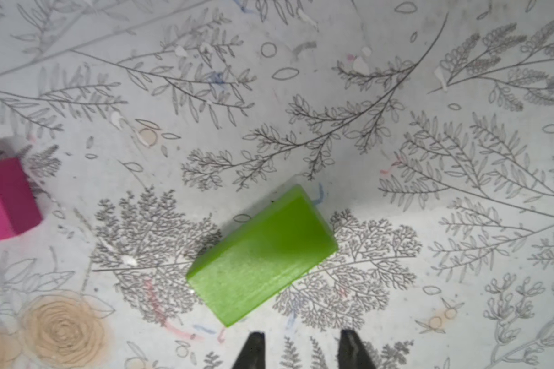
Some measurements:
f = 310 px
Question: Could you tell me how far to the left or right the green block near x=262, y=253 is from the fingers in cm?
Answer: Left 1.8 cm

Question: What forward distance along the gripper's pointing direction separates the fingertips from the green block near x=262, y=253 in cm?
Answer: 3.9 cm

